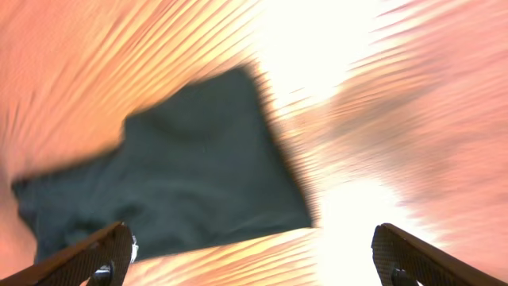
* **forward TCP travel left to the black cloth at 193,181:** 16.8cm
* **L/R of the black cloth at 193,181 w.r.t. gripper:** Left
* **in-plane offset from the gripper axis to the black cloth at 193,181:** Left 6.6cm, down 8.7cm
